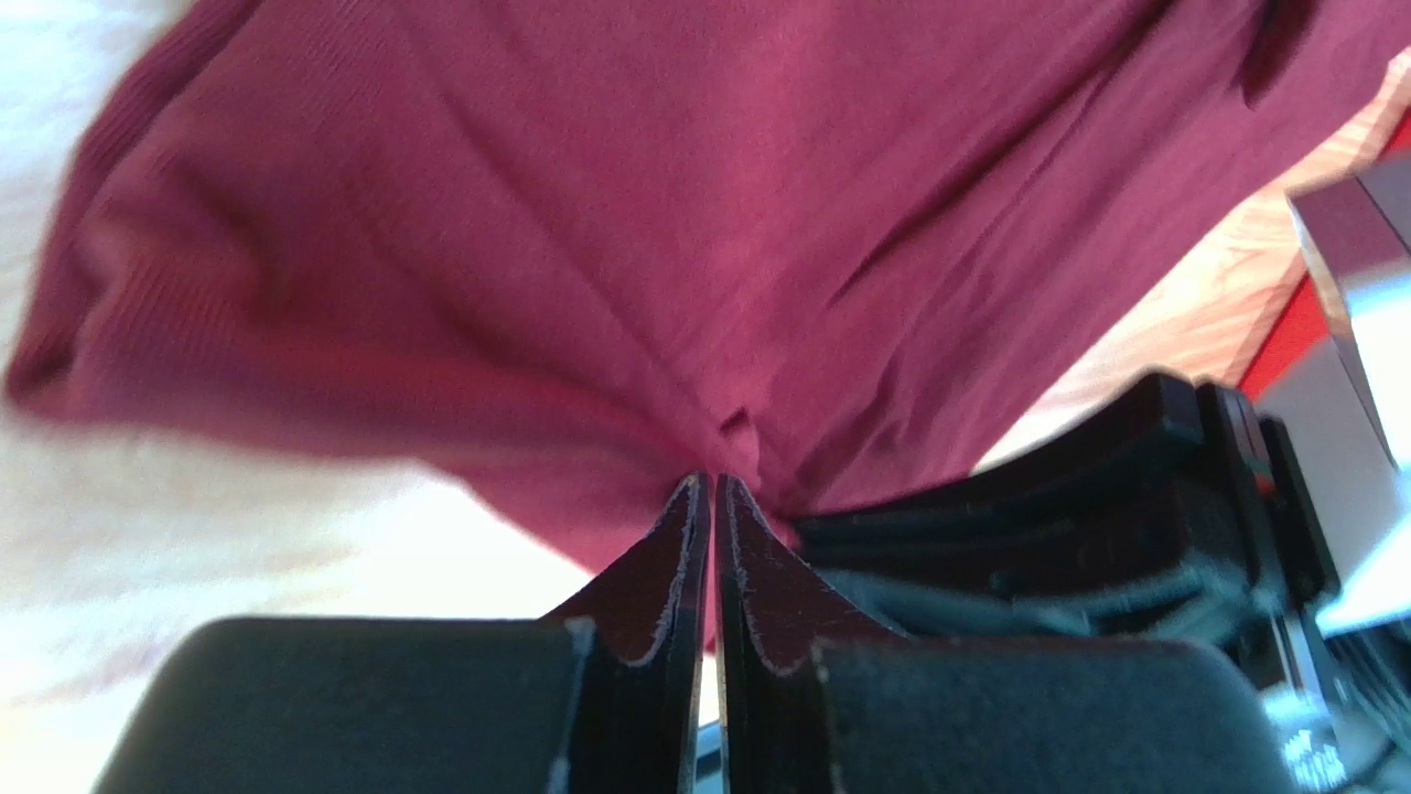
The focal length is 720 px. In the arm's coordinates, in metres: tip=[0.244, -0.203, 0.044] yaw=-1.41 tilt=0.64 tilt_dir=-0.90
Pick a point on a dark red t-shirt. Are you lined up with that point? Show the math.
Dark red t-shirt: pixel (664, 215)
Going straight down, the gripper lands at: (653, 433)
Offset right in the image ≈ 0.008 m
Offset up in the image ≈ 0.049 m
Image right, in the arm's axes = (cos(yaw), sin(yaw)) = (cos(-1.41), sin(-1.41)) = (0.160, -0.987)
Image up, in the arm's axes = (-sin(yaw), cos(yaw)) = (0.987, 0.160)
Move = offset right * image right + offset up * image up = 0.008 * (0.160, -0.987) + 0.049 * (0.987, 0.160) = (0.050, 0.000) m
New position = tip + move = (0.244, -0.203) + (0.050, 0.000) = (0.294, -0.203) m
Length of the move = sqrt(0.050^2 + 0.000^2) = 0.050 m
Lined up (within 0.02 m)? 0.050 >= 0.02, so no
